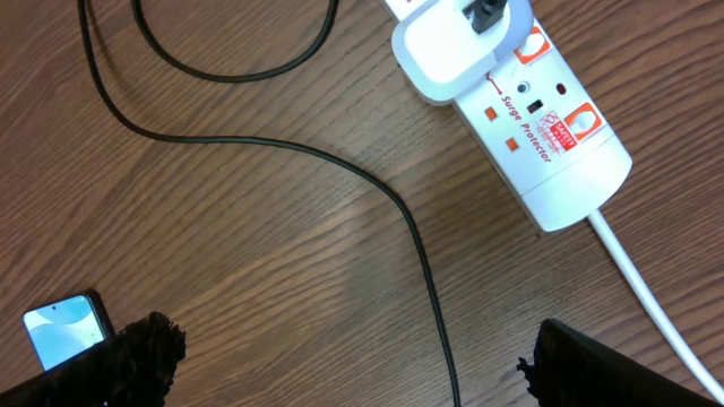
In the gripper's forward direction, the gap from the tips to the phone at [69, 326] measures 16.3 cm.
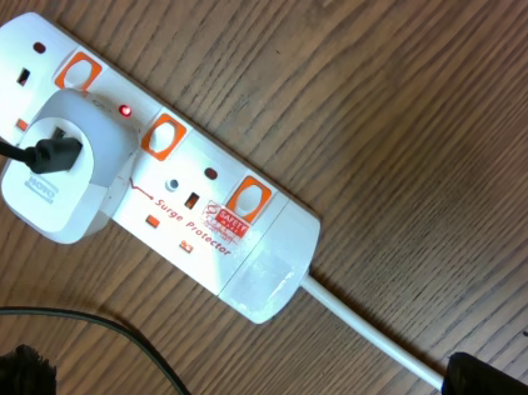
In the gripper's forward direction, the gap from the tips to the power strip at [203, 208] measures 12.2 cm.
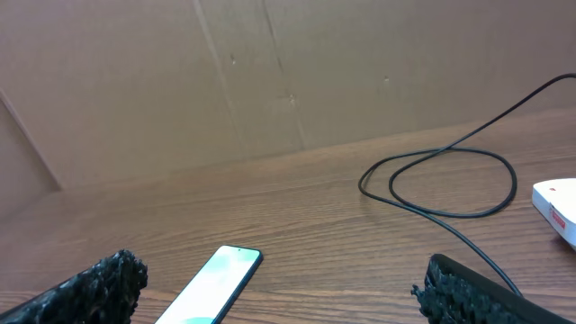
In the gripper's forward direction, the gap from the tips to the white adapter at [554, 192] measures 19.2 cm.
